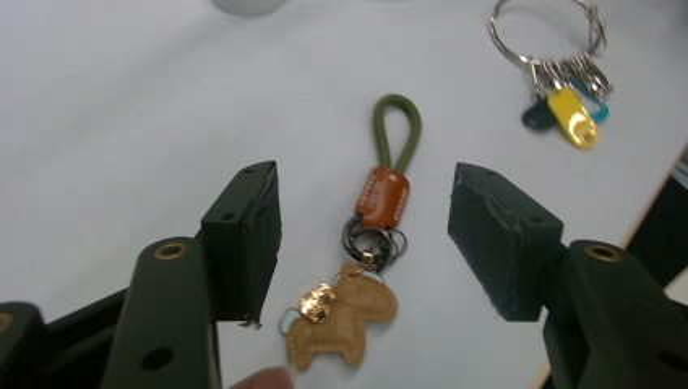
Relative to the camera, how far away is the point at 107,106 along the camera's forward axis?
21.4 cm

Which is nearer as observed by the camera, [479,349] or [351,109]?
[479,349]

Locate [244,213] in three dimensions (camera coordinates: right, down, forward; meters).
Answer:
(-0.022, 0.004, 0.079)

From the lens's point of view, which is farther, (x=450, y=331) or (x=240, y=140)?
(x=240, y=140)

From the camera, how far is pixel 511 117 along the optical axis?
25.2cm

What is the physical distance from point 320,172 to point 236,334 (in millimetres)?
99

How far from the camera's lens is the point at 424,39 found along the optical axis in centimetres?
28.0

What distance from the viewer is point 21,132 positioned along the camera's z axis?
7.81 inches

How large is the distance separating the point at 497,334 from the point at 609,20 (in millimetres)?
324

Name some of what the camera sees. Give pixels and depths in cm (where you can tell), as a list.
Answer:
- silver key ring (546, 38)
- keychain (374, 243): 19.1 cm

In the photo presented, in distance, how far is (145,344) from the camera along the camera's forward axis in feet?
0.17

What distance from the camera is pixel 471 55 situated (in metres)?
0.28

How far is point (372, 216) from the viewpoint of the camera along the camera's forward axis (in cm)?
19.3

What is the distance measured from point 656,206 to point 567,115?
9.2 centimetres

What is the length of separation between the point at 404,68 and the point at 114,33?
20.8 cm

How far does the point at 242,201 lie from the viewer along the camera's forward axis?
83 mm

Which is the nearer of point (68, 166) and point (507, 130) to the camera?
point (68, 166)

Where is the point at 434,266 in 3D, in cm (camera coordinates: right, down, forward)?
(5.0, 4.0, 19.3)
